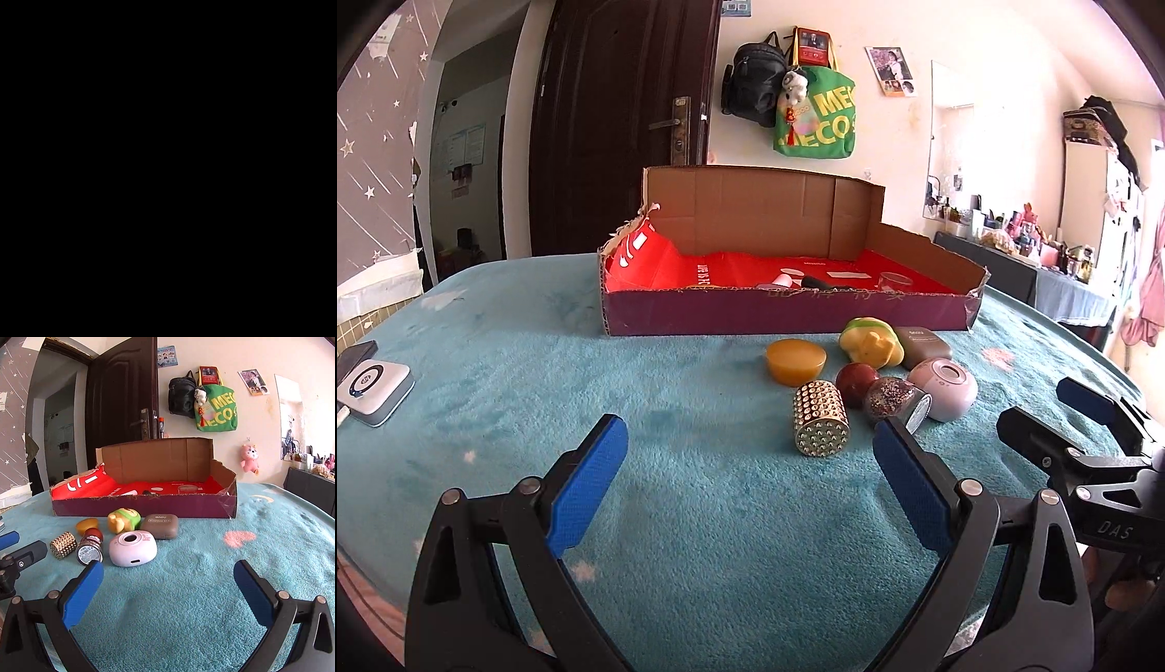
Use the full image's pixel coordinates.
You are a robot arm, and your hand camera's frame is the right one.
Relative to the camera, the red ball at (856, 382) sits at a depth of 6.6 in.
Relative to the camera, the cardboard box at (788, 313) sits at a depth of 9.3 in.
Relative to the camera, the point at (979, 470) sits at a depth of 4.8 in.
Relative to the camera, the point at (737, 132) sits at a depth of 43.5 in.
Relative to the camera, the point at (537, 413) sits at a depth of 5.6 in.
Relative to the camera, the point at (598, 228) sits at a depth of 41.3 in.
